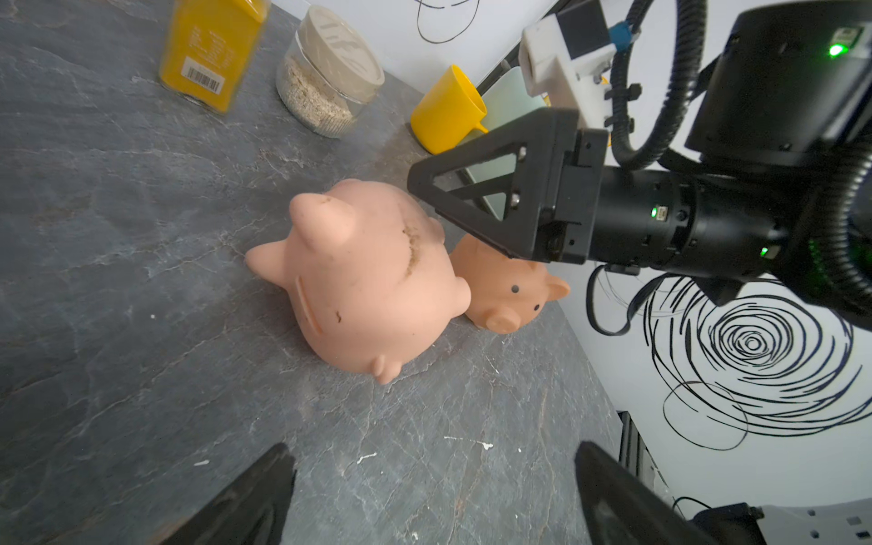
(1) How far forward must the end effector still travel before its fingertips draw level with the peach-tan piggy bank at 361,264? (in centimeters) No need to be exact.
Solution: 7 centimetres
(2) The peach-tan piggy bank at 361,264: lateral and vertical shift needed to align the TCP? (in centimeters) No need to be exact.
Solution: left by 4 centimetres, then up by 2 centimetres
